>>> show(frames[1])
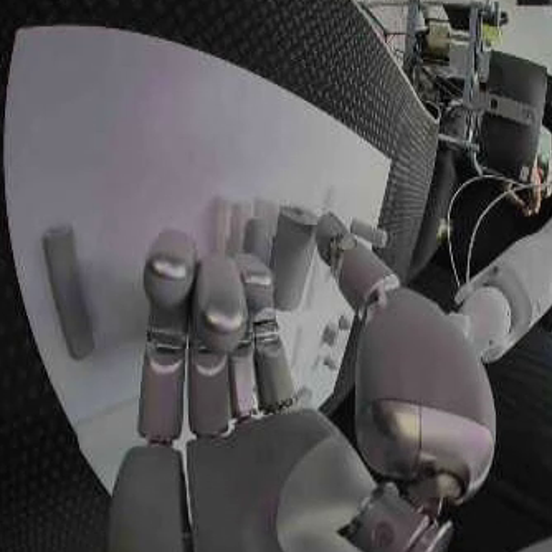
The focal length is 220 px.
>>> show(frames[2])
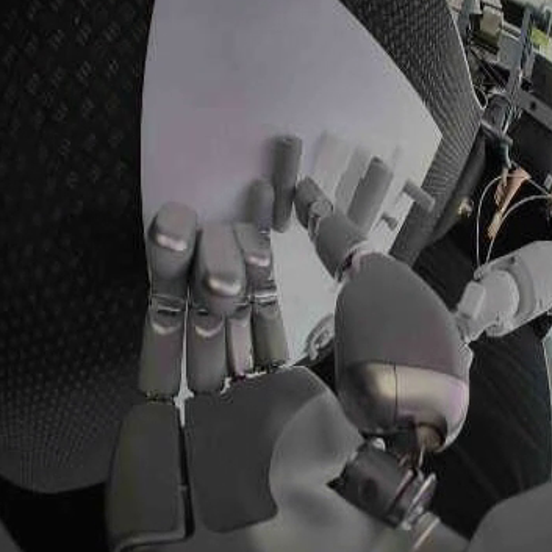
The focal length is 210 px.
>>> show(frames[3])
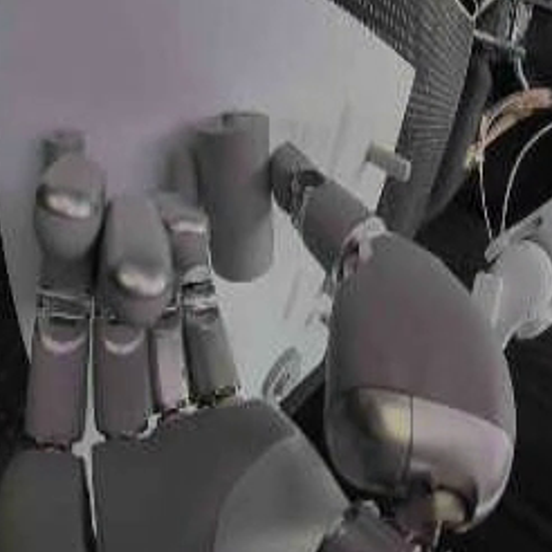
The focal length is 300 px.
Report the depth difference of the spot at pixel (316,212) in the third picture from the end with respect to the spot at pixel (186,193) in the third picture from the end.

8.4 cm

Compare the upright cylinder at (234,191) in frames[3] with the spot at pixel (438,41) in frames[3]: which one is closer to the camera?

The upright cylinder at (234,191) in frames[3]

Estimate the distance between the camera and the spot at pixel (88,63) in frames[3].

8.2 cm

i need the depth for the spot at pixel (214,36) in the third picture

11.5 cm

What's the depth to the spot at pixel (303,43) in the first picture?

13.2 cm

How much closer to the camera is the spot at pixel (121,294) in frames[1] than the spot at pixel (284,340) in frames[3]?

22.7 cm

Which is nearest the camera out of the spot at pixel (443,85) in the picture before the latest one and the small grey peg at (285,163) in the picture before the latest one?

The small grey peg at (285,163) in the picture before the latest one

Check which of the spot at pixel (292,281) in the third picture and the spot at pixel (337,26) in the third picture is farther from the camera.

The spot at pixel (292,281) in the third picture

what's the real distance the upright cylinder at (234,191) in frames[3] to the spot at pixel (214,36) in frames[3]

5.8 cm

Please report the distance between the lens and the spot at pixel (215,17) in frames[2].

5.8 cm

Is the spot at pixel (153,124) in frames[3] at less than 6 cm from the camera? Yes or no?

No

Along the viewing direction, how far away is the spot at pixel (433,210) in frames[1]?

114.2 cm

